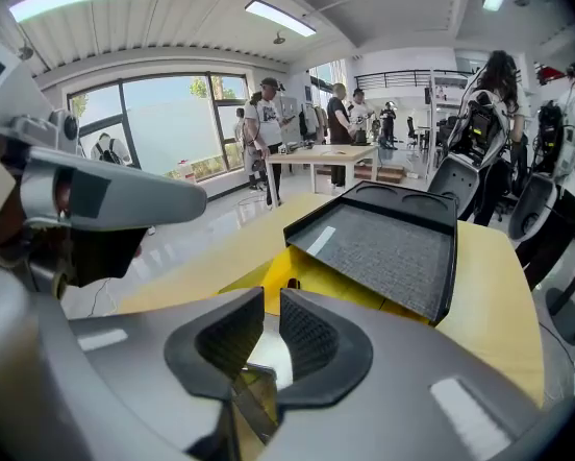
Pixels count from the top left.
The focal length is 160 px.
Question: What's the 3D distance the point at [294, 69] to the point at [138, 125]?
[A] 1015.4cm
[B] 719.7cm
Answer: [B] 719.7cm

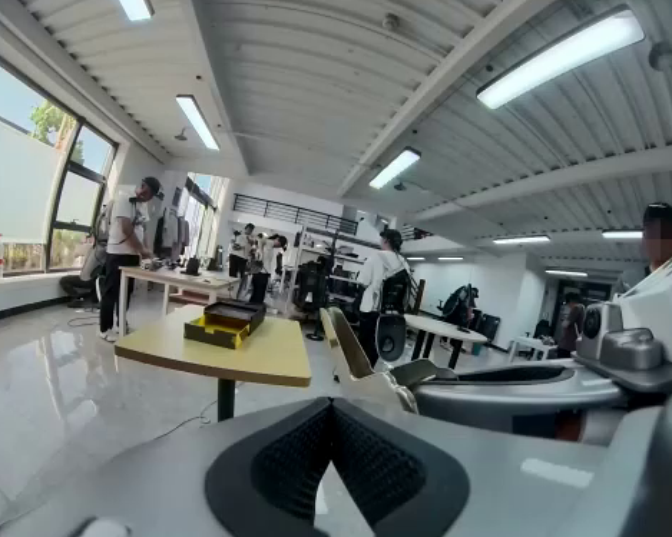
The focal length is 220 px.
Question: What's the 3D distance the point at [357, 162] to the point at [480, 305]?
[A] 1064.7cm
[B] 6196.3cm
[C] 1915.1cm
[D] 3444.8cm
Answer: [A] 1064.7cm

